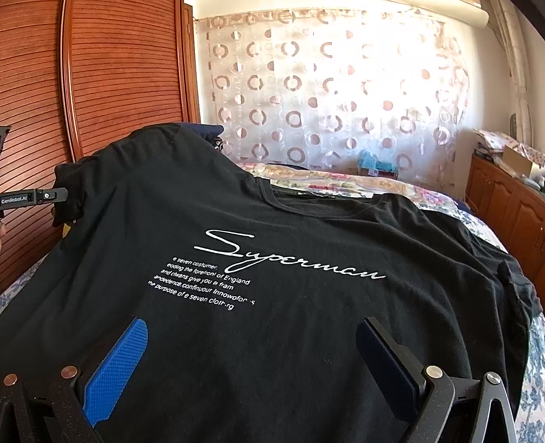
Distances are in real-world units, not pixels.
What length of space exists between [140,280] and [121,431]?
5.97 inches

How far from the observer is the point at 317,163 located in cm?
213.9

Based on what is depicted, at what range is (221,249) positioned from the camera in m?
0.27

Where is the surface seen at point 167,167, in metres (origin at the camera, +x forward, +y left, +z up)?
(0.331, 0.150, 0.082)

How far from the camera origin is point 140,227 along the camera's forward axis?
264 millimetres

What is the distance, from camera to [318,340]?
0.524ft

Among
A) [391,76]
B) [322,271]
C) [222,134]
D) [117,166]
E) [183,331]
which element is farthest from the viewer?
[222,134]

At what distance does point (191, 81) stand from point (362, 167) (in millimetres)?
1405

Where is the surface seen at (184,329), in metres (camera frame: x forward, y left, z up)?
(0.168, 0.067, -0.082)

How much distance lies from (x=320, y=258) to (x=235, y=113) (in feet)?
7.23

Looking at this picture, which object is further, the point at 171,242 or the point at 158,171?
the point at 158,171

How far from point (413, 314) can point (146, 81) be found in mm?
1252

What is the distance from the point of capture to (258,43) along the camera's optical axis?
1.76 metres

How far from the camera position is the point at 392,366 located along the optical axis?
7.1 centimetres

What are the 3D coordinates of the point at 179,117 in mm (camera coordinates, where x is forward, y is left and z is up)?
(1206, 497, 584)

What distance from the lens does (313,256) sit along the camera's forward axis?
0.26 m

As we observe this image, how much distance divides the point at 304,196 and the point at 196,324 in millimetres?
263

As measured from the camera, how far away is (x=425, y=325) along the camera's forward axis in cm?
15.8

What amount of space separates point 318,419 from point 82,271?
25.9 cm

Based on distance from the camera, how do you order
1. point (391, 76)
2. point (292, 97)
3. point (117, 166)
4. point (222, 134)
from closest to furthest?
point (117, 166), point (391, 76), point (292, 97), point (222, 134)

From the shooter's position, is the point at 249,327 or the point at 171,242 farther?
the point at 171,242

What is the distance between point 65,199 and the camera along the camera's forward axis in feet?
0.80

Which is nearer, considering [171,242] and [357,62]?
[171,242]
